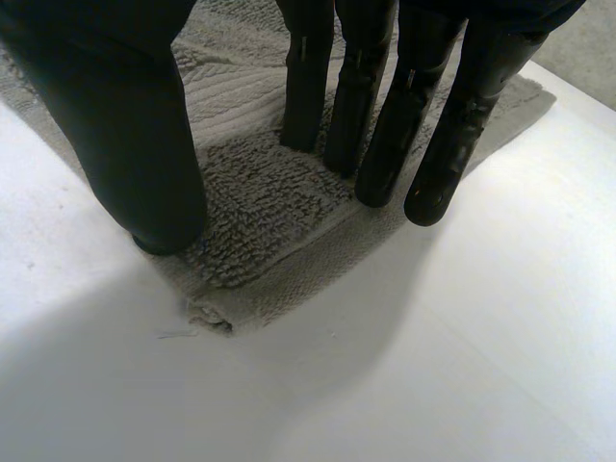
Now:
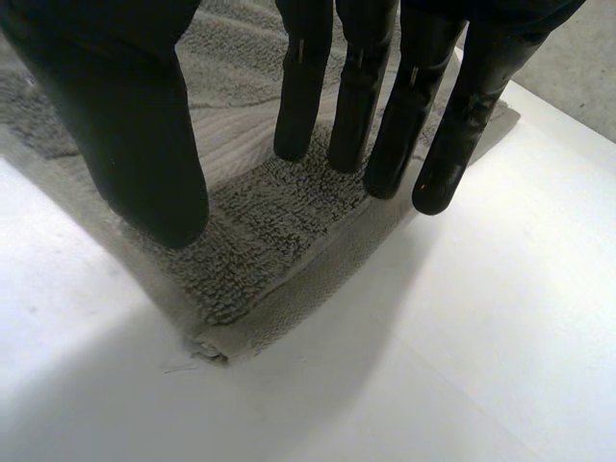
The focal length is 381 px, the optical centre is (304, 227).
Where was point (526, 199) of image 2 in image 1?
[566, 181]
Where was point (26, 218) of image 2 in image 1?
[27, 171]
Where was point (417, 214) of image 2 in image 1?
hidden
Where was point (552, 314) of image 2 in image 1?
[602, 299]
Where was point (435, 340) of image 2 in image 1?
[474, 319]
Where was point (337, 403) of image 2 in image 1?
[367, 382]
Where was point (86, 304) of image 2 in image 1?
[88, 262]
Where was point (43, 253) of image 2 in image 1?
[44, 207]
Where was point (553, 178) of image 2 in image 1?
[593, 162]
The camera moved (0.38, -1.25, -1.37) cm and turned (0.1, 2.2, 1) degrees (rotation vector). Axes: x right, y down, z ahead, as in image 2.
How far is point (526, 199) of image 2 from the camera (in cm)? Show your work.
In image 1: (566, 181)
Lens distortion: small
Corrected for the turn = (566, 181) rotated by (-0.1, -2.2, -1) degrees = (544, 178)
Disparity in y = 178 - 199 = -21 px
Pixels from centre = 178 - 227 = -49 px
Depth = (focal length * move down - pixels from centre * move ahead) / disparity = (381 * (-1.25) - (-49) * (-1.37)) / (-21) = (-476.25 - 67.13) / (-21) = -543.38 / (-21) = 25.9 cm
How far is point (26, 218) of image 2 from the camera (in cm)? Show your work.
In image 1: (27, 171)
Lens distortion: small
Corrected for the turn = (27, 171) rotated by (-0.1, -2.2, -1) degrees = (3, 175)
Disparity in y = 175 - 218 = -43 px
Pixels from centre = 175 - 227 = -52 px
Depth = (focal length * move down - pixels from centre * move ahead) / disparity = (381 * (-1.25) - (-52) * (-1.37)) / (-43) = (-476.25 - 71.24) / (-43) = -547.49 / (-43) = 12.7 cm
